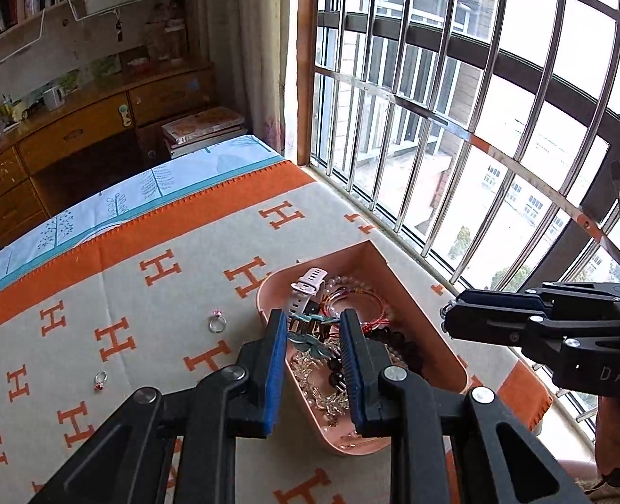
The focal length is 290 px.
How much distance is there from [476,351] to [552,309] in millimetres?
170

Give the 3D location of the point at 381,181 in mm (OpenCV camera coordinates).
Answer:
(216, -212, 837)

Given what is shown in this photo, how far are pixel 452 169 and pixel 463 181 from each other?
38mm

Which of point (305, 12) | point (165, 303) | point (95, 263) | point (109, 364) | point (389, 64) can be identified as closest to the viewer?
point (109, 364)

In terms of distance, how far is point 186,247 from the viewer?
34.6 centimetres

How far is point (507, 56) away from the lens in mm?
364

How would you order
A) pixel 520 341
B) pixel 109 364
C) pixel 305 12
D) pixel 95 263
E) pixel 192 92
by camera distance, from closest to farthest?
pixel 520 341, pixel 109 364, pixel 95 263, pixel 305 12, pixel 192 92

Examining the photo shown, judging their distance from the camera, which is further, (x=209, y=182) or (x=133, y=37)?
(x=133, y=37)

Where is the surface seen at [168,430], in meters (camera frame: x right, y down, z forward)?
(-0.039, 0.050, 0.063)

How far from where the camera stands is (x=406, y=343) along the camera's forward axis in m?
0.260

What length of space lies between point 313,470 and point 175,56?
4.587 ft

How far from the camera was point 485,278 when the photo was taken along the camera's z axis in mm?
646

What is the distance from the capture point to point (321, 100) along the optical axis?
35.91 inches

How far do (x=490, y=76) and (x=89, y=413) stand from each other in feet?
2.633

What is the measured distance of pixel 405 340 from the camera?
270 millimetres

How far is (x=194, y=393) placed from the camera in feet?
0.230

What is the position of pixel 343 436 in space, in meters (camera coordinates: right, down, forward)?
(0.029, 0.156, 0.208)

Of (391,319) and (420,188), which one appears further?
(420,188)

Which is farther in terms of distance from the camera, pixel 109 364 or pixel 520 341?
pixel 109 364

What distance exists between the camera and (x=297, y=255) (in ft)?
1.132

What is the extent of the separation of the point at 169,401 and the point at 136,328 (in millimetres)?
247

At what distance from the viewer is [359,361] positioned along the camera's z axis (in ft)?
0.286

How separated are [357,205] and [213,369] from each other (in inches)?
31.57
